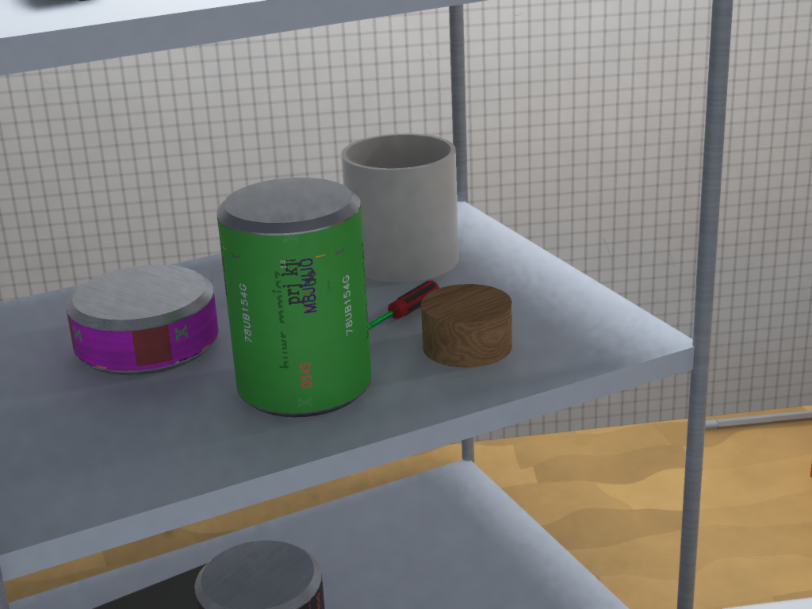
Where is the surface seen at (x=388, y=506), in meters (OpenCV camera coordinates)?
(-0.013, 0.158, 0.990)

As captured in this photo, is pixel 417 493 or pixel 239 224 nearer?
pixel 239 224

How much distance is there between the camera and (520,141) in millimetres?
1259

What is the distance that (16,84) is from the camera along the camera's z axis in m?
1.17

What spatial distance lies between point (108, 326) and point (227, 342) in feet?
0.25

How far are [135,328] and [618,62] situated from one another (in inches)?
27.19

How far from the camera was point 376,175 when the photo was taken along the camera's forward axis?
791 millimetres

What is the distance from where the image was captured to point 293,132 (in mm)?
1225

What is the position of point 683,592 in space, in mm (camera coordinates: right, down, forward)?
(173, 180, 792)

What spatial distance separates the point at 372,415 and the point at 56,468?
0.16 meters

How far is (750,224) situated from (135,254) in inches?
24.98

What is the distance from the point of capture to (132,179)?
1223 mm

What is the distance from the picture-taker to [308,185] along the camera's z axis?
668 mm

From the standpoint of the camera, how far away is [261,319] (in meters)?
0.64

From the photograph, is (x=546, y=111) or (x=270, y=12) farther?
(x=546, y=111)

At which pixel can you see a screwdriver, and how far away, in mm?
(406,303), 768 mm

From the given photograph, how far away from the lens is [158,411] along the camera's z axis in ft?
2.23

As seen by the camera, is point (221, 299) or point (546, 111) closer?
point (221, 299)

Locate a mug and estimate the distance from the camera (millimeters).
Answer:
(405,204), 797 millimeters
